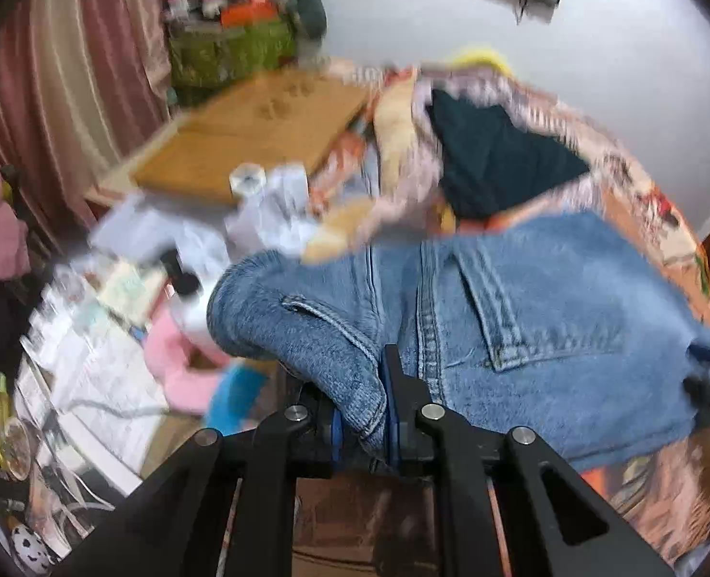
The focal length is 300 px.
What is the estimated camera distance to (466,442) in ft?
0.205

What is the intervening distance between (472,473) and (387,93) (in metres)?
0.762

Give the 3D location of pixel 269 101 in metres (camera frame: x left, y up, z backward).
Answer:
(0.195, 0.417, -0.545)

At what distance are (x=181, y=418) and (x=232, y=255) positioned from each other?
0.234m

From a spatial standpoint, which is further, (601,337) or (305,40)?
(305,40)

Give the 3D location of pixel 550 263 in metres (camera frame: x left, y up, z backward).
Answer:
(-0.155, 0.019, -0.197)

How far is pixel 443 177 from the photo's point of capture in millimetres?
382

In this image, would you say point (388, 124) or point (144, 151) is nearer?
point (388, 124)

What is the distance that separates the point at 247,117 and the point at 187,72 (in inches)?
45.04

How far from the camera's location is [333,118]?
0.517m

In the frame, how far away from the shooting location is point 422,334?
143mm

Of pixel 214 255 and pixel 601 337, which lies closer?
pixel 601 337

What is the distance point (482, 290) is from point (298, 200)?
0.294m

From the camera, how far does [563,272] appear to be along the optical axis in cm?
19.0

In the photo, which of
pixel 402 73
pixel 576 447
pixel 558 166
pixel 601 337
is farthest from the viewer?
pixel 402 73

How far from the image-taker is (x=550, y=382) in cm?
12.3

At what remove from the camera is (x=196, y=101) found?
121.4cm

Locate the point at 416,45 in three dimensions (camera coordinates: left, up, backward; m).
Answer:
(-0.306, 1.246, -1.109)

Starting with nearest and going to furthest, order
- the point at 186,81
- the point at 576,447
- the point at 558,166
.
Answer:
the point at 576,447
the point at 558,166
the point at 186,81

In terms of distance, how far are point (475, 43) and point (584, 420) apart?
1641 mm

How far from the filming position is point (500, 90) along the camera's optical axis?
566 mm

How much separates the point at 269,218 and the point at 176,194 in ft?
0.668

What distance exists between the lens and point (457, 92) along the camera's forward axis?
1.861ft
